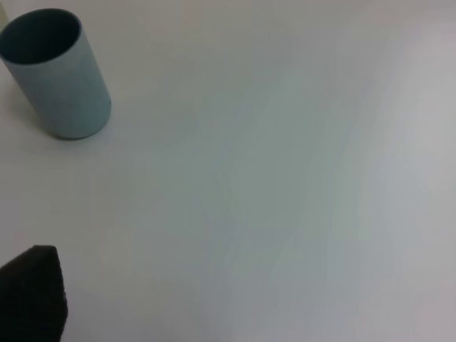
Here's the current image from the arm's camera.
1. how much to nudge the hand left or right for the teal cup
left 0.185 m
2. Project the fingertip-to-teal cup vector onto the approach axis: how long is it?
0.336 m
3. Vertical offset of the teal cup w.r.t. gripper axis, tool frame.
up 0.006 m
